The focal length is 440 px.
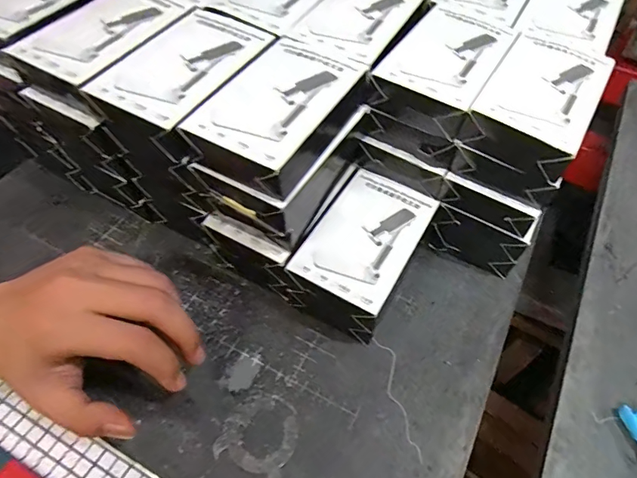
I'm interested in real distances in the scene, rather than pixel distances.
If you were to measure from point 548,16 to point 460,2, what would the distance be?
70 mm

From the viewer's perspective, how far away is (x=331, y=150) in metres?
0.29

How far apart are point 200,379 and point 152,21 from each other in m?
0.26

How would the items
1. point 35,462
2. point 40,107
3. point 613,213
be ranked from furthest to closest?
1. point 613,213
2. point 40,107
3. point 35,462

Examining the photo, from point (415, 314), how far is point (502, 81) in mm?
179

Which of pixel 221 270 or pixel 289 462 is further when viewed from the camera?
pixel 221 270

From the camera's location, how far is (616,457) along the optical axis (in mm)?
289

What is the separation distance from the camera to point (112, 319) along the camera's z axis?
0.25 metres

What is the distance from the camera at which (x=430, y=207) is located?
13.32 inches

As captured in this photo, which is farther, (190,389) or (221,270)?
(221,270)

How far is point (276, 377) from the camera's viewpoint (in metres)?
0.31

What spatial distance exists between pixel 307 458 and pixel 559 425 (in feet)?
0.56

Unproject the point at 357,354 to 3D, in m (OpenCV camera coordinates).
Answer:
(0.028, 0.085, 0.325)

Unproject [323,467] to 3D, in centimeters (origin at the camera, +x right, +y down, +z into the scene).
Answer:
(0.3, 14.6, 28.2)

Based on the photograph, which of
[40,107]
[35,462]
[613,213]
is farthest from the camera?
[613,213]

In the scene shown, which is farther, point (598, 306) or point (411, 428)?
point (598, 306)

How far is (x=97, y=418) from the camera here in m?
0.25

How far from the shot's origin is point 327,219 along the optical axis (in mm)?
328

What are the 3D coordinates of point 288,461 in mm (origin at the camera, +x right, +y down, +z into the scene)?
(-19, 142, 283)

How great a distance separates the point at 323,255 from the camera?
0.31m

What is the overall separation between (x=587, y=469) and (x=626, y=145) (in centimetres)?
33.5

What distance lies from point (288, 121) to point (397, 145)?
0.339 feet

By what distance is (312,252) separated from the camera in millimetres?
309
